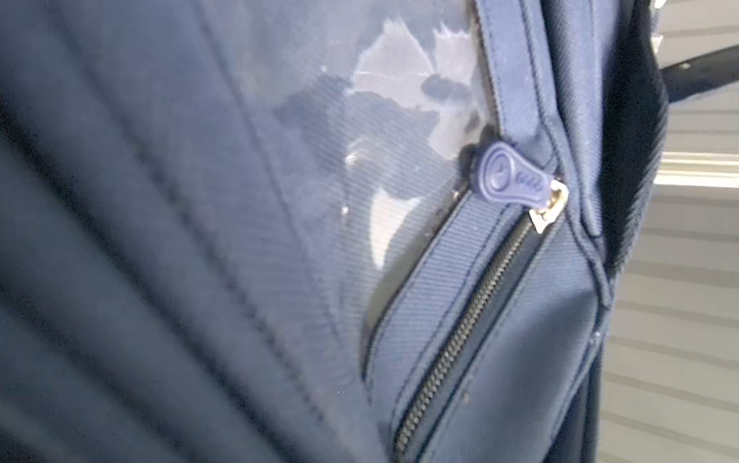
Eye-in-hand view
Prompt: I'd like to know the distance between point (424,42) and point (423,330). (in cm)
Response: 5.9

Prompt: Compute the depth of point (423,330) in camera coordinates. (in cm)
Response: 10.7

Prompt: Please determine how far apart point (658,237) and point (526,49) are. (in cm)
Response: 80.4

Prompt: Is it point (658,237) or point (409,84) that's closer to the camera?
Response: point (409,84)

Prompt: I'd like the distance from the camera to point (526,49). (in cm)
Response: 11.8

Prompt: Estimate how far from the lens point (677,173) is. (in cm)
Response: 78.5

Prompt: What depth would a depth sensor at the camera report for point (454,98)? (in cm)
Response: 10.7

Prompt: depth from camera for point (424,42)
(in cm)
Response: 9.8

